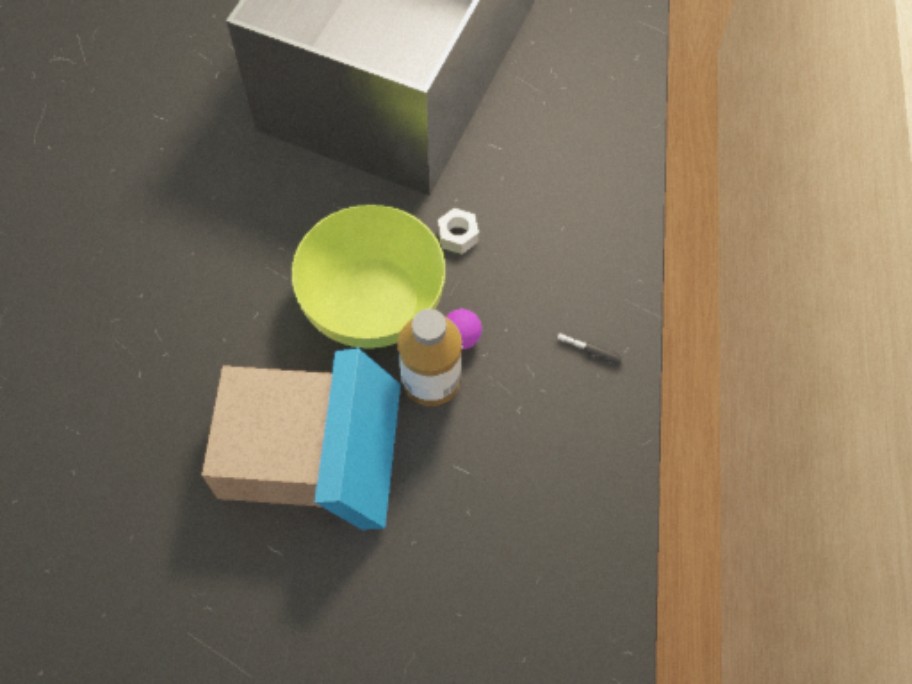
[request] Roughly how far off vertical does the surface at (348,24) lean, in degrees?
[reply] 90 deg
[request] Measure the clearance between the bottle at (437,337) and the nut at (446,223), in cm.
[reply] 11.7 centimetres
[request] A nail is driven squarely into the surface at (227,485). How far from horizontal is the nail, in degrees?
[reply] 1 deg
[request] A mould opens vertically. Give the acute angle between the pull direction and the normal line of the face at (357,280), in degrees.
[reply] 0 deg
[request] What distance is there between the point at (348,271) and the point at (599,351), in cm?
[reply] 27.2 centimetres
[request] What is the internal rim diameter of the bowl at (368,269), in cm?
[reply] 14.7 centimetres
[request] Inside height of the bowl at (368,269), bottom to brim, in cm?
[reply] 5.9 centimetres
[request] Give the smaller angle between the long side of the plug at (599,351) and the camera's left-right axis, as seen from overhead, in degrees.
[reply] 24 deg
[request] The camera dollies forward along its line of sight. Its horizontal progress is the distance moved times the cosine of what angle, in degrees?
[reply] 64 deg
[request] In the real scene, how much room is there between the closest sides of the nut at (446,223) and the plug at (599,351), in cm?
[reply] 13.6 centimetres
